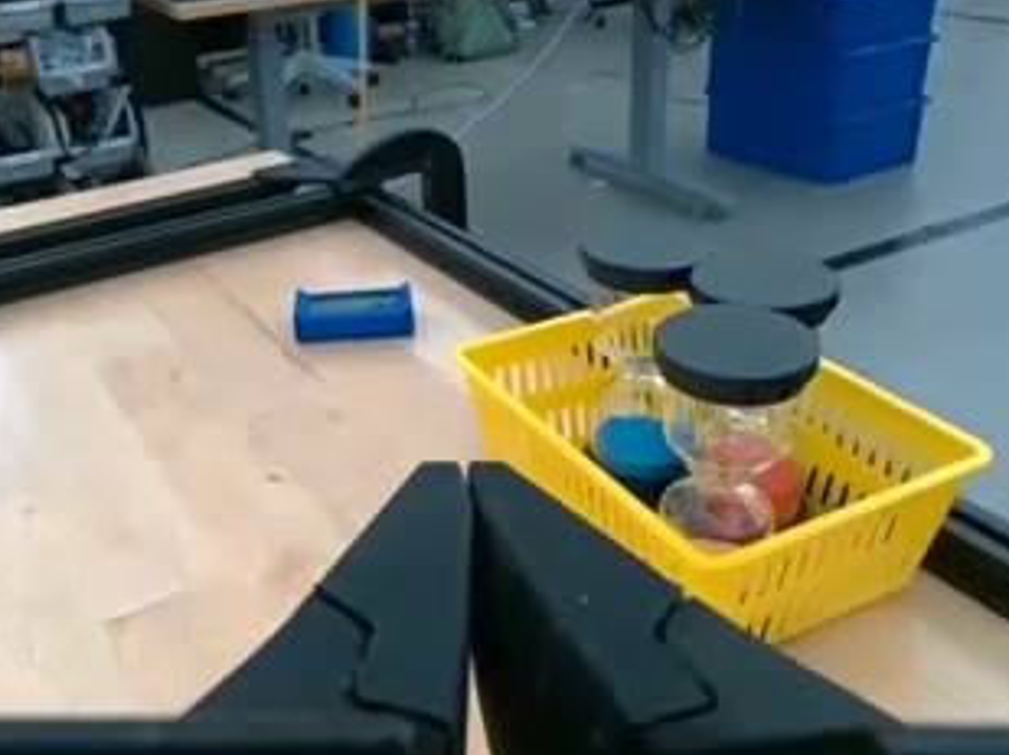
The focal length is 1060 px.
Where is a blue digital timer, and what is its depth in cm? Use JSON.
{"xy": [357, 315], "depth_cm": 54.4}
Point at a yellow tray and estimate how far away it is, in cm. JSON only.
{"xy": [880, 527], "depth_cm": 31.5}
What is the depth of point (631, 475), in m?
0.400
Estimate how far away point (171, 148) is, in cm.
335.7
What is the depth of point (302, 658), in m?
0.065
